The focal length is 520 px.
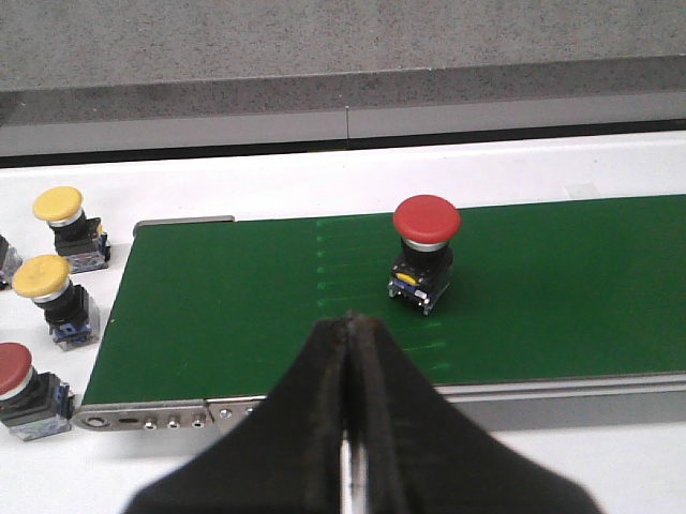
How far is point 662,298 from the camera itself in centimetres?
34.7

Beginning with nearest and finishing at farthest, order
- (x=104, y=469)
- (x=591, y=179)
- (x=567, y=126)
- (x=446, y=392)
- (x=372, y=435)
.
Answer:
(x=372, y=435), (x=446, y=392), (x=104, y=469), (x=591, y=179), (x=567, y=126)

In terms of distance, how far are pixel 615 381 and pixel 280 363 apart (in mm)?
201

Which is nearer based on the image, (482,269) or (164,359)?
(164,359)

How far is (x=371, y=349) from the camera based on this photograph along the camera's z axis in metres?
0.098

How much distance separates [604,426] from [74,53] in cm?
58.7

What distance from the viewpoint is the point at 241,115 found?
542mm

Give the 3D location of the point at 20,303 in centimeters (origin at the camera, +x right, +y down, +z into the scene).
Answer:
(-27.5, 6.0, 45.1)

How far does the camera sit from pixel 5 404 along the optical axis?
33.1cm

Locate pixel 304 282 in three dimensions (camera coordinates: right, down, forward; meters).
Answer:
(-0.028, 0.035, 0.370)

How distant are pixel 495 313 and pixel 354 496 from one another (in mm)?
266

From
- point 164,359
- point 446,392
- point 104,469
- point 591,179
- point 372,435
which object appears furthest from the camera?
point 591,179

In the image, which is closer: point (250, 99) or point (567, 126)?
point (250, 99)

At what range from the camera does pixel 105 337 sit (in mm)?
347

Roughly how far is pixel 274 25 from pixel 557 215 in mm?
364

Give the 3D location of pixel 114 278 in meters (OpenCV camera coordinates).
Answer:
(-0.202, 0.040, 0.466)

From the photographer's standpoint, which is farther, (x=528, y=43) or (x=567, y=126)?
(x=567, y=126)

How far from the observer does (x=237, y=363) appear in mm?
329

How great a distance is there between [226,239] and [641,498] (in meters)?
0.325

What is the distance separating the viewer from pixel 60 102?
0.521 metres

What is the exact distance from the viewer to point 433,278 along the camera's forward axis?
0.333 metres

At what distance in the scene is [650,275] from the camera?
0.360 metres

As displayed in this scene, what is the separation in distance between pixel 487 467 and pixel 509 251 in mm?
333
